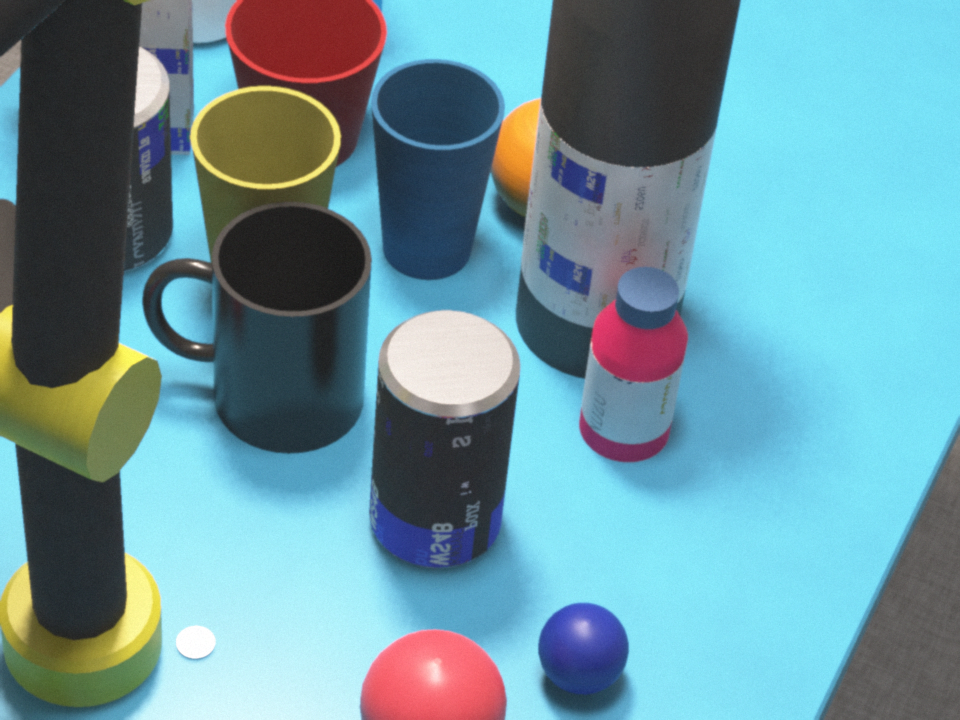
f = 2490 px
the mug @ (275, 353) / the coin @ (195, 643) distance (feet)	0.5
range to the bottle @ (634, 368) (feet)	4.0
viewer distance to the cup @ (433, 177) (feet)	4.2
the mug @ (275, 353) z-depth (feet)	4.0
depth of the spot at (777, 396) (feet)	4.3
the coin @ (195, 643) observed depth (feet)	3.9
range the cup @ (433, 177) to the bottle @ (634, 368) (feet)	0.5
